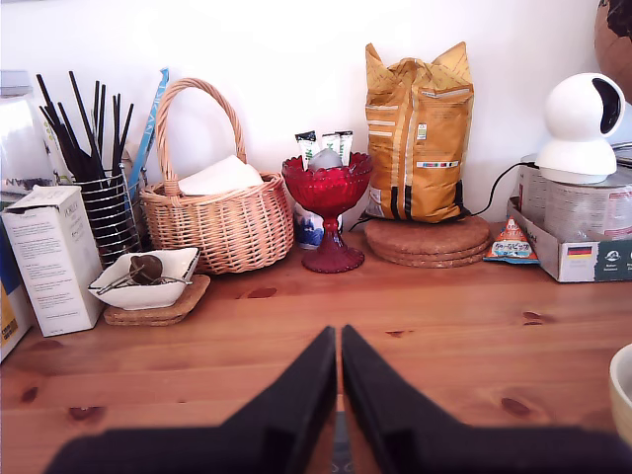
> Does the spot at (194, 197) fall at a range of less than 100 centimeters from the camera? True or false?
true
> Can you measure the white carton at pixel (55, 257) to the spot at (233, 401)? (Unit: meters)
0.264
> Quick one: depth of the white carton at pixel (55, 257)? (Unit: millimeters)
492
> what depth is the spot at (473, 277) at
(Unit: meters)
0.576
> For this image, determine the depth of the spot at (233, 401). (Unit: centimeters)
39.3
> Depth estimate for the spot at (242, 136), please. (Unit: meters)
0.714
